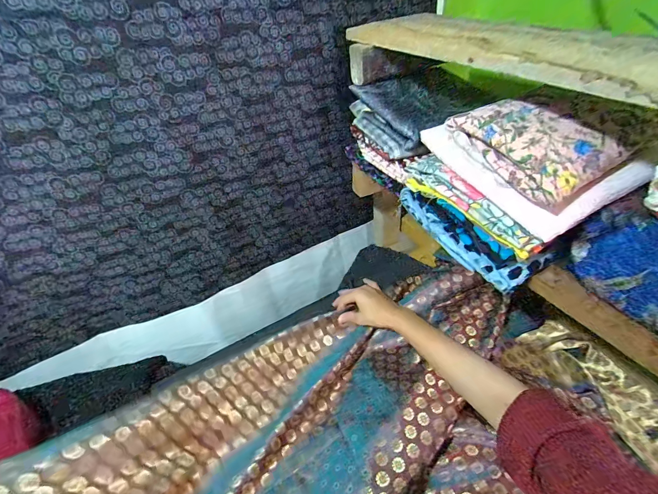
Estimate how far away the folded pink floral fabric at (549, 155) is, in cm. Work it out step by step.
Opposite edges: (458, 113), (598, 182)
Actual size ≈ 18.1 cm
Size in the image = √((598 - 458)² + (182 - 113)²) = 156 px
Focal length ≈ 330 px
Distance = focal length × actual size / size in the image = 330 × 18.1 / 156 = 38.3 cm
